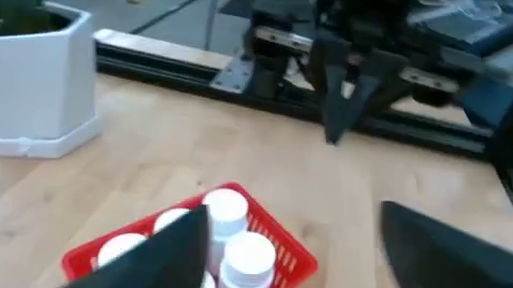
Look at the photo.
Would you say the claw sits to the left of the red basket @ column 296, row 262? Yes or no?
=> Yes
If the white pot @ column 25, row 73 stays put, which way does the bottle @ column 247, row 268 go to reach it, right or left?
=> left
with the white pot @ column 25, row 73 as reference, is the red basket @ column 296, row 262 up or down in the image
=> down
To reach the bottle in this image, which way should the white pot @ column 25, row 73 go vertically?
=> down
